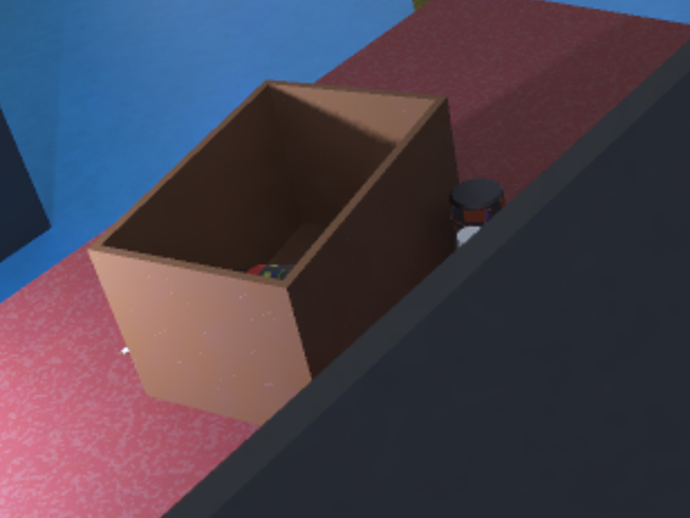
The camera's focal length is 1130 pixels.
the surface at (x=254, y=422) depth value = 129 centimeters
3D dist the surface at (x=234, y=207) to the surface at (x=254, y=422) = 30 centimeters
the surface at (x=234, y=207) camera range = 145 centimeters
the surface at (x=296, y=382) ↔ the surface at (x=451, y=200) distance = 32 centimeters
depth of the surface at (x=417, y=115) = 139 centimeters
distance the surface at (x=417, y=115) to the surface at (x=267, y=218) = 26 centimeters
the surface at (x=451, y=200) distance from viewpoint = 137 centimeters
